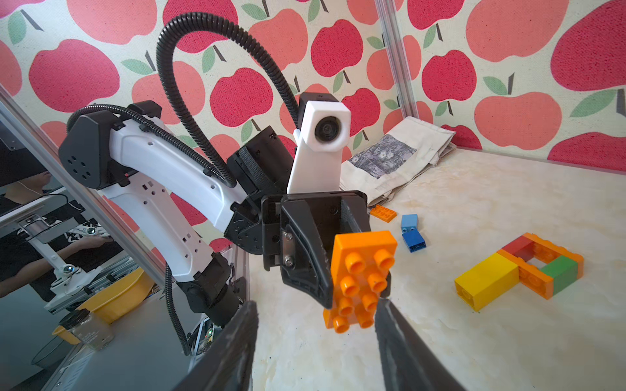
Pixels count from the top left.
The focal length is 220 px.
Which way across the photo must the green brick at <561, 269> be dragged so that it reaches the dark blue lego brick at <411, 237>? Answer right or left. left
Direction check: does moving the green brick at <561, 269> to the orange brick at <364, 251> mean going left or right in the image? left
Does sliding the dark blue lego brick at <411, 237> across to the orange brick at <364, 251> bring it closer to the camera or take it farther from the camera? closer
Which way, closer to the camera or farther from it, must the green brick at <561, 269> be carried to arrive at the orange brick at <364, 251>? closer
